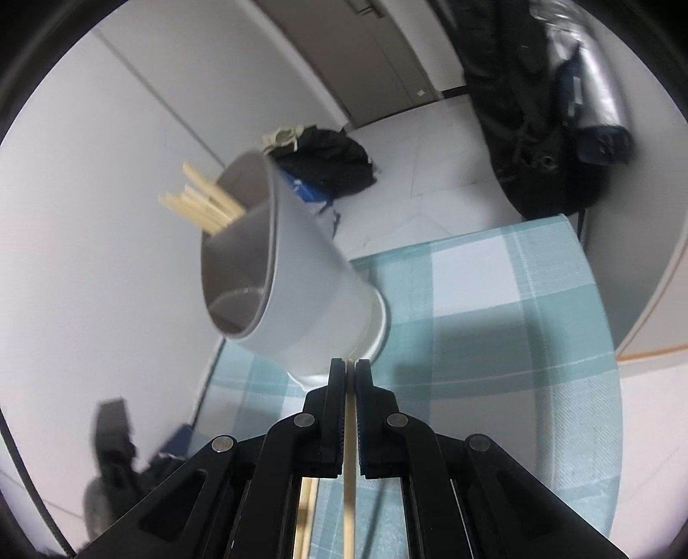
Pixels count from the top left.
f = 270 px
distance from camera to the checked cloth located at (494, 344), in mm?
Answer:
170 mm.
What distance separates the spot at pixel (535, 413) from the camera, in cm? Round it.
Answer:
13 cm.
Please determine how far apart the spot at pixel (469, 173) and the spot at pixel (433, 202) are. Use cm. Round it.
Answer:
23 cm.
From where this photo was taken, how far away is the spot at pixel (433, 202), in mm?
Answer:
965 mm.
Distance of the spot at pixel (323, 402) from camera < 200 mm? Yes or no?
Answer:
Yes.
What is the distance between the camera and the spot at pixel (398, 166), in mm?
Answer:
1277 mm.
